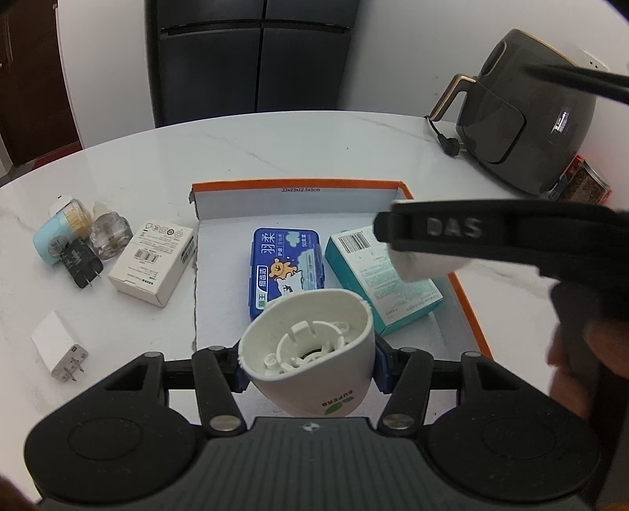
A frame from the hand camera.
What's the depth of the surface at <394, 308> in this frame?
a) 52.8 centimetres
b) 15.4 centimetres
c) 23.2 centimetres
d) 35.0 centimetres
c) 23.2 centimetres

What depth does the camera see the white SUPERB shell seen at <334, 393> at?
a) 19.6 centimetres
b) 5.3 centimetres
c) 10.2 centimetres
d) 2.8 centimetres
c) 10.2 centimetres

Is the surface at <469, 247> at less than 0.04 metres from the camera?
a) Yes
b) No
b) No

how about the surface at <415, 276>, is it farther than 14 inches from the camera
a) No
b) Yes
a) No

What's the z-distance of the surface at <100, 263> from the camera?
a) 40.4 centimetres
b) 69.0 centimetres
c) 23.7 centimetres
c) 23.7 centimetres

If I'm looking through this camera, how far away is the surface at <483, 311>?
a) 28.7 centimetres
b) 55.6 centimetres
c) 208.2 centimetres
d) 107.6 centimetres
a) 28.7 centimetres

